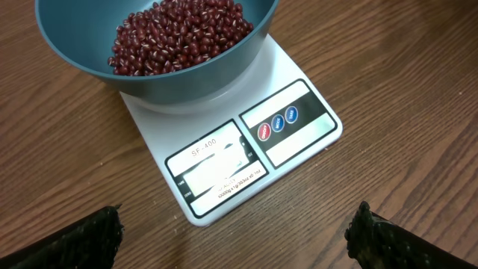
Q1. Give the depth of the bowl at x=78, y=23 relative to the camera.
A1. 18.7cm.

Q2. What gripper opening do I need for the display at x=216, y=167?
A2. 6.8cm.

